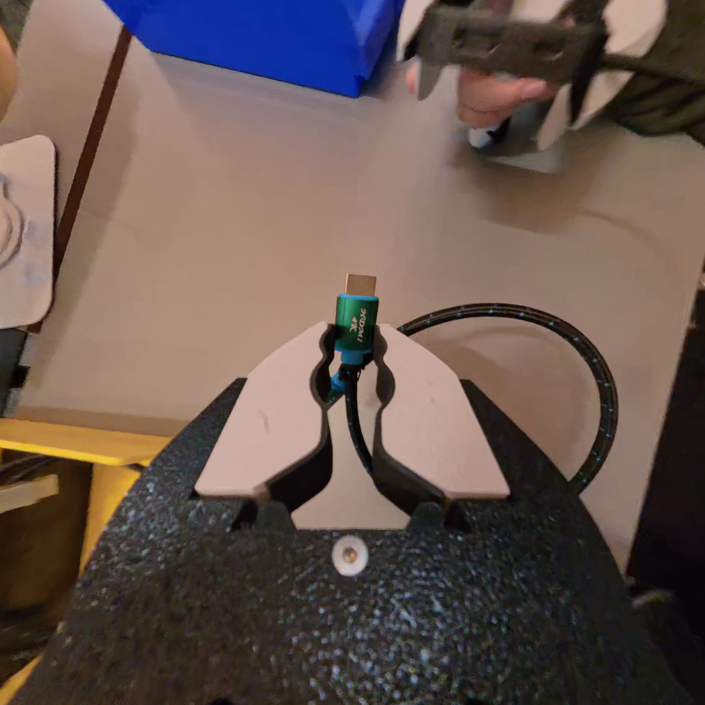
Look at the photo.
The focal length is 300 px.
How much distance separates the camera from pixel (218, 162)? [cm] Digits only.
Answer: 30.2
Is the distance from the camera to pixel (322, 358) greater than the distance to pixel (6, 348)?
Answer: Nope
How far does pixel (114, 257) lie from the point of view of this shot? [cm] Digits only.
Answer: 31.9
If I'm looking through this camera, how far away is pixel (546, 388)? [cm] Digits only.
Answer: 22.5
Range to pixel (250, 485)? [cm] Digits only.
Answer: 6.3
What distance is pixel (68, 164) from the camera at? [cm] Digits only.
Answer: 34.3
